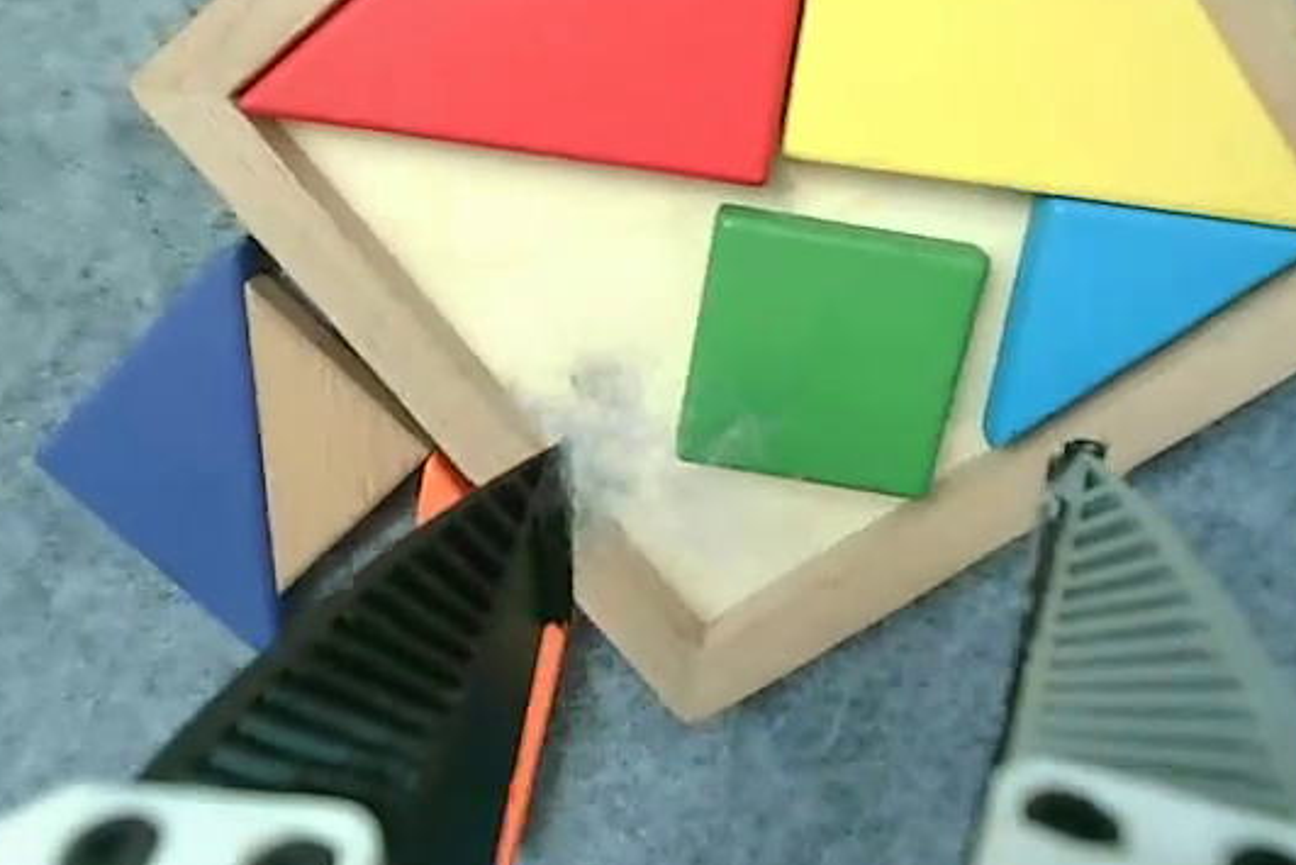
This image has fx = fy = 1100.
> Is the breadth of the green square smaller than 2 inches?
Yes
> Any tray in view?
Yes
